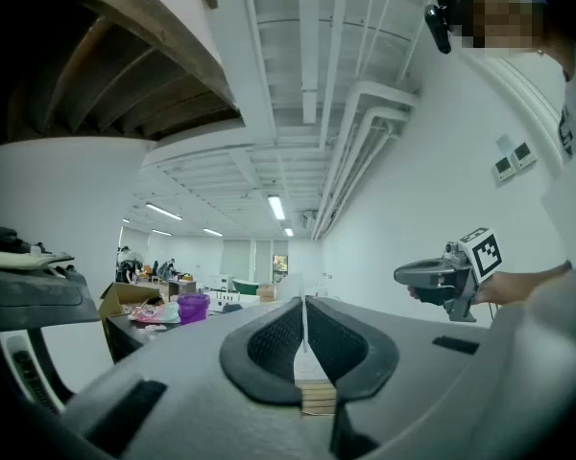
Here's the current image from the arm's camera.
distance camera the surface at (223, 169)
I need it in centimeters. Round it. Roughly 218 centimeters
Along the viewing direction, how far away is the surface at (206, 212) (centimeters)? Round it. Roughly 405 centimeters
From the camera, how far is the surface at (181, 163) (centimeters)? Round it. Roughly 196 centimeters
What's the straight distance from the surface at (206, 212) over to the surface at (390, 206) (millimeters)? Roughly 4450 millimeters
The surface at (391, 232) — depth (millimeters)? Roughly 1252 millimeters
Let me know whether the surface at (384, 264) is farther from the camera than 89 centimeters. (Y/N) Y
